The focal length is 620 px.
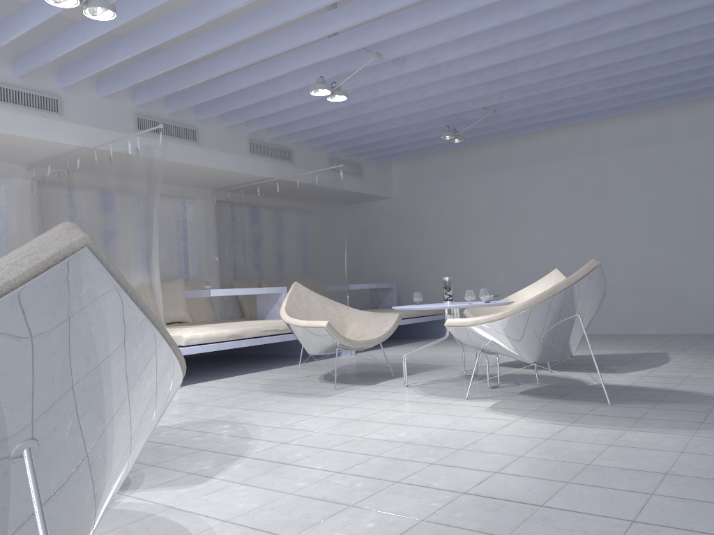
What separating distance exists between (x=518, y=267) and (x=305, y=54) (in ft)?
14.1

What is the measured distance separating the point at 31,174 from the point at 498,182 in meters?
5.43

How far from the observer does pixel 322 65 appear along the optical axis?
5223 millimetres

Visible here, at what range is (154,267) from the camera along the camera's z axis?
4637 mm

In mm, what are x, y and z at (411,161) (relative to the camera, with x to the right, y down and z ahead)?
(778, -1531, 8906)

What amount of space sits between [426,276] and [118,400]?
794 centimetres

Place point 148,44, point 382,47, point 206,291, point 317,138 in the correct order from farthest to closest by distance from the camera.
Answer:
point 317,138 > point 206,291 > point 382,47 > point 148,44

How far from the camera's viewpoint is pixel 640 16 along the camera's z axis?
4.39 m

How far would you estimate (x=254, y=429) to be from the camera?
3055 mm

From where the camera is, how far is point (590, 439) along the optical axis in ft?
8.28

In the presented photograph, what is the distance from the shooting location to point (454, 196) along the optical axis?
8497 millimetres

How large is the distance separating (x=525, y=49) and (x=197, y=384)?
3.69 m

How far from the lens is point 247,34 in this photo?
4255 mm

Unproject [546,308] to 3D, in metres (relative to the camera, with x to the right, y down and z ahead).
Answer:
(0.98, 0.21, 3.20)

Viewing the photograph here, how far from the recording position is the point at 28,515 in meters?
0.88

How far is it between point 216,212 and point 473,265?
3430 mm

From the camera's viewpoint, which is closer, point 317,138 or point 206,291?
point 206,291

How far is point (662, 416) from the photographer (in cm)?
285

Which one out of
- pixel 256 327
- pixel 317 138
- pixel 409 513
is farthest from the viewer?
pixel 317 138

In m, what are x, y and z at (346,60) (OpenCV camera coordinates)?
(-0.08, -1.69, 5.07)

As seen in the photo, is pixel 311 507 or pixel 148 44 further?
pixel 148 44

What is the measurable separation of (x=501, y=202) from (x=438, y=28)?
385cm

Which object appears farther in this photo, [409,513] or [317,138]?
[317,138]
